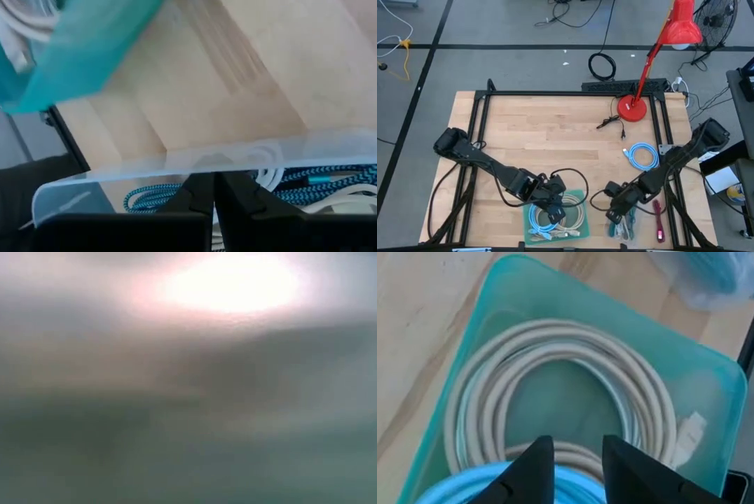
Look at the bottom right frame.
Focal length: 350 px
For the fingertips to be even with the teal tray located at (504, 277), the arm must advance 17.5 centimeters.
The end effector points straight at the teal tray located at (504, 277) after shifting 4.1 centimeters to the left and 4.4 centimeters up.
